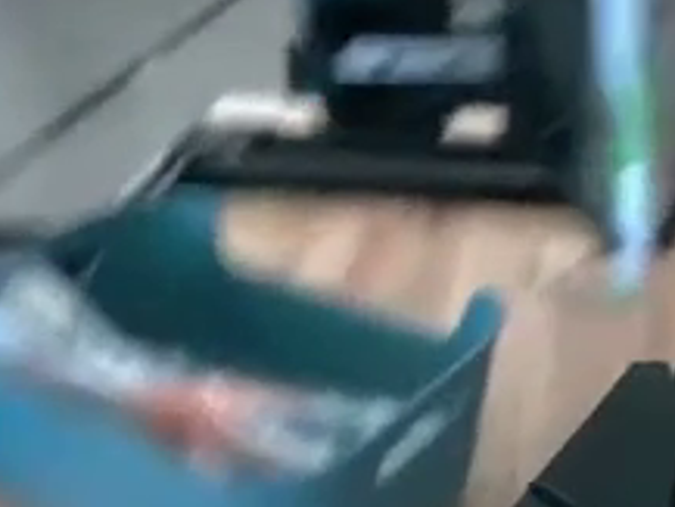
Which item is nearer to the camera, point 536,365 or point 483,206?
point 536,365

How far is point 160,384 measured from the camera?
15.57 inches

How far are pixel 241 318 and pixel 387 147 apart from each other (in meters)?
0.270

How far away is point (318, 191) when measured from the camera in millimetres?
689

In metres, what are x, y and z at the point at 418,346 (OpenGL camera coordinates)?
(0.034, -0.039, -0.421)

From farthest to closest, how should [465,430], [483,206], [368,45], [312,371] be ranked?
[483,206]
[312,371]
[465,430]
[368,45]

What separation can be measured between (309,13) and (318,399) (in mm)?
169

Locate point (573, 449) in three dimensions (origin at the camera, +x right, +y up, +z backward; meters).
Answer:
(0.019, -0.016, -0.080)

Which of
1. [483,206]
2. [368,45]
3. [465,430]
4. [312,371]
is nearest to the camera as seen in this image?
[368,45]

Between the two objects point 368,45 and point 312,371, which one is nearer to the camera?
point 368,45

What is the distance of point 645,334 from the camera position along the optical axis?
0.506 m

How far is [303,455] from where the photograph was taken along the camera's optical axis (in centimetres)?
38.0

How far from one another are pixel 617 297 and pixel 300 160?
24.8cm

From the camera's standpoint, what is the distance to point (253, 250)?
619mm

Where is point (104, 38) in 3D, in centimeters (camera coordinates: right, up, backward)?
(-87.8, 84.0, -425.7)

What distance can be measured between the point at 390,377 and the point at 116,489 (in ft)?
0.400

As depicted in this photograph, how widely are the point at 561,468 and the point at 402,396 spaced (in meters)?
0.353

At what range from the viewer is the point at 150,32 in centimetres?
434.7

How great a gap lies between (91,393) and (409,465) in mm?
116

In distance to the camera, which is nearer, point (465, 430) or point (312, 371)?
point (465, 430)

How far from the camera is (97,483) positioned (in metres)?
0.364

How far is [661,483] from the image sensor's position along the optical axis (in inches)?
2.86

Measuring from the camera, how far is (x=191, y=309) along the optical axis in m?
0.493
